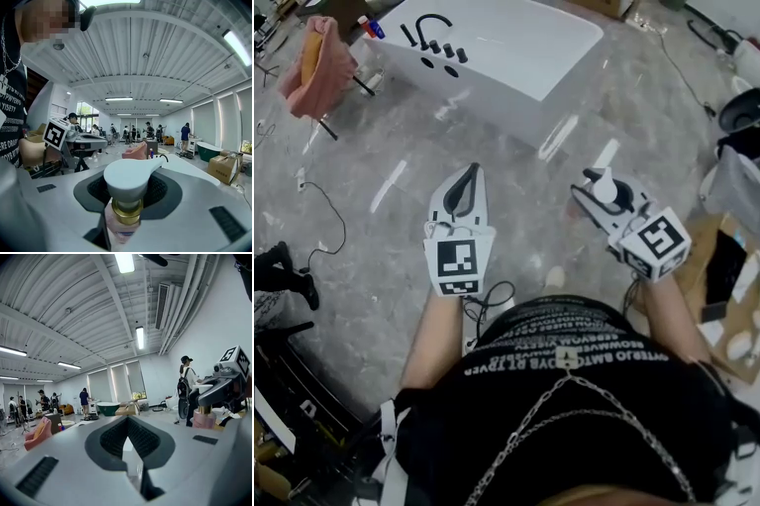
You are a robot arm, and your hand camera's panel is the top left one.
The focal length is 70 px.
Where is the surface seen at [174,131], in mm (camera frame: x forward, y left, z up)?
(5207, -3898, -444)

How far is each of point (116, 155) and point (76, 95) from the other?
125.73 inches

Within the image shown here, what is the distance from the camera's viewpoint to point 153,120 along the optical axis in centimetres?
616.8

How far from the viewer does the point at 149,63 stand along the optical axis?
151.4cm

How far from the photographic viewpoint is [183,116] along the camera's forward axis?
14.060ft

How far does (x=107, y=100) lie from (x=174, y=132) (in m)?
5.318

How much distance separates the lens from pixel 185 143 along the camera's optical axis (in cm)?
325.2

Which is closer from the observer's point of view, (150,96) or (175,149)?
(150,96)

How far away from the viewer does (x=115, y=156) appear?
3.273m

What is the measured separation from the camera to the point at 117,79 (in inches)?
80.75

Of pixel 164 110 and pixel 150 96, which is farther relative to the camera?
pixel 164 110

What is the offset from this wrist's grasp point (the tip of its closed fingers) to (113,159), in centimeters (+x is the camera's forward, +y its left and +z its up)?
(288.3, 54.3, -136.3)

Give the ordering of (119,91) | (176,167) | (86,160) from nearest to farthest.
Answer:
1. (176,167)
2. (86,160)
3. (119,91)

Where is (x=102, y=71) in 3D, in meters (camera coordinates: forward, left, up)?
(1.835, 0.677, 1.593)

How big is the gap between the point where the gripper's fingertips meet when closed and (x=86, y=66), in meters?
2.463

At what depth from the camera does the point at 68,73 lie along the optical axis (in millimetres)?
1662

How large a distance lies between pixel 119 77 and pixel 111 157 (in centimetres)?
317.1

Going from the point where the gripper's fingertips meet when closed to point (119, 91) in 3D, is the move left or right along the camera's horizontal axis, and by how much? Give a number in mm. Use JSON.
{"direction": "left", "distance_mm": 298}

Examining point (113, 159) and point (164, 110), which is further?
point (164, 110)

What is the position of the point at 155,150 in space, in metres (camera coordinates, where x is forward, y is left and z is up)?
(2.913, -1.239, -1.059)

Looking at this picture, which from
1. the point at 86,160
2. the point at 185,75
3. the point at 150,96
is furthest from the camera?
the point at 150,96

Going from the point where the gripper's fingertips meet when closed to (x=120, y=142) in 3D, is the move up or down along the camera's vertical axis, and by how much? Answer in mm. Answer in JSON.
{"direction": "down", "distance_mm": 1448}

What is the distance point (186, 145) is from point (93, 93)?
5.475 metres

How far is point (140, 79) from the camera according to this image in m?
2.016

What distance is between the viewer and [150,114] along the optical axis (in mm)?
5692

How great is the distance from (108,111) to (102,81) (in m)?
3.776

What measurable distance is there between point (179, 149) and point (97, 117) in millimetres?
7252
